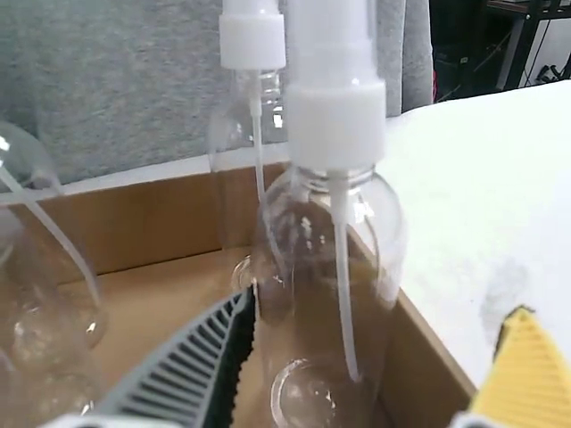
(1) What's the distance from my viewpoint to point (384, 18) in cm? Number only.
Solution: 39.1
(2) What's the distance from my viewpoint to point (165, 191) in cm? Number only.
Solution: 25.5
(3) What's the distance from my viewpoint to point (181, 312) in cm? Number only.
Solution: 24.0
